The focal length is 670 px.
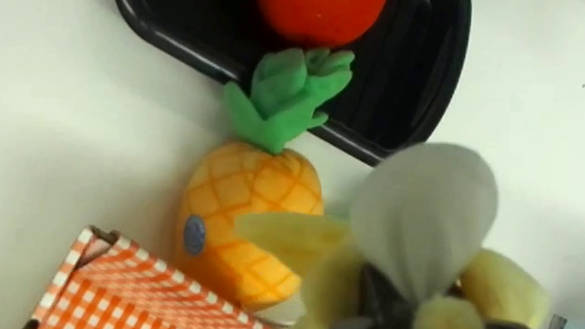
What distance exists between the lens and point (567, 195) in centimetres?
59.4

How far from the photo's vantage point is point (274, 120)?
0.37 m

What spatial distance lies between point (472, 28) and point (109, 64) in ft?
0.93

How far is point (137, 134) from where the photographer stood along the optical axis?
39.4cm

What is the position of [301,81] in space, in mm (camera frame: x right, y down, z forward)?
(5, -45, 369)

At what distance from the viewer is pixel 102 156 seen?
38.4 centimetres

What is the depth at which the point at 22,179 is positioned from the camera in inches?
14.29

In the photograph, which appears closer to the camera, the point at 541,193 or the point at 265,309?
the point at 265,309

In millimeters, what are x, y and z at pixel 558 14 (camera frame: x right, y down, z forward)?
(220, -123, 570)

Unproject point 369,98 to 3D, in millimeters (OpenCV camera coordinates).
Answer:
(53, -45, 468)

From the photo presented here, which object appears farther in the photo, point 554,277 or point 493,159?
point 554,277

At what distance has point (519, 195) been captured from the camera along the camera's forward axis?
56.3 centimetres

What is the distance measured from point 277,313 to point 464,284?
232 mm

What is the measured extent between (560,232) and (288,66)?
0.34 meters

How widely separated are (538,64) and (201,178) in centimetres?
32.7

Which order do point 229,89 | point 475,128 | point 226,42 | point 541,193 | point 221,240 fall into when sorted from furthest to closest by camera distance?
point 541,193
point 475,128
point 226,42
point 229,89
point 221,240

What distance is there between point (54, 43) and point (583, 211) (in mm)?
473

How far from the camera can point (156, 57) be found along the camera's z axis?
39.8 cm

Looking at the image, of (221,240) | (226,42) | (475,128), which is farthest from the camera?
(475,128)

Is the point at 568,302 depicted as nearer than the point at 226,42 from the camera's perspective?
No

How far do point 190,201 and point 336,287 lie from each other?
224mm

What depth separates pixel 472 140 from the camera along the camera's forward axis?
532 mm

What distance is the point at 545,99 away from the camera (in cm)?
57.1
